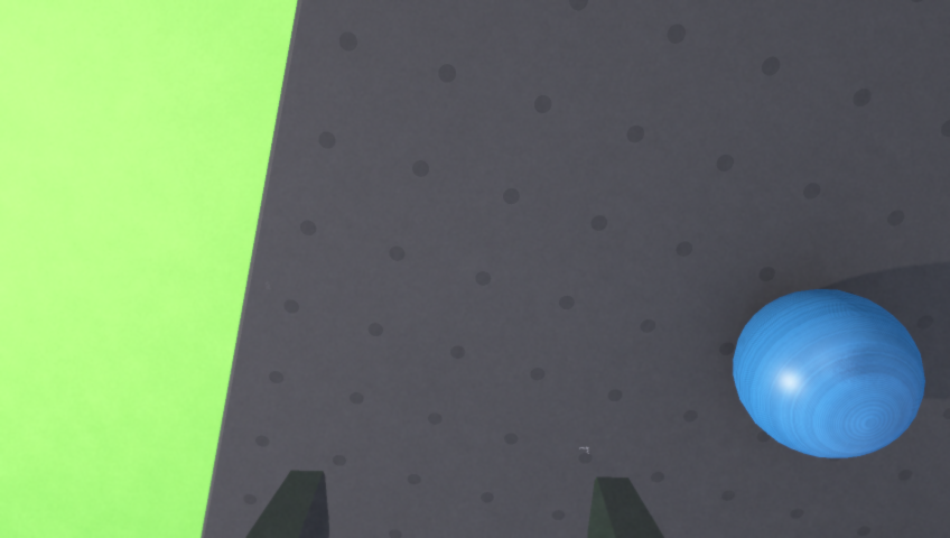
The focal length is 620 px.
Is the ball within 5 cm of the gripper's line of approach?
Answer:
No.
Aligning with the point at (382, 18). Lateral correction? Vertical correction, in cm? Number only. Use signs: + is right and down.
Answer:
(-2, -9)
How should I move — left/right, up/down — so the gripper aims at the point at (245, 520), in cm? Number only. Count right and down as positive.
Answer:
(-10, +12)
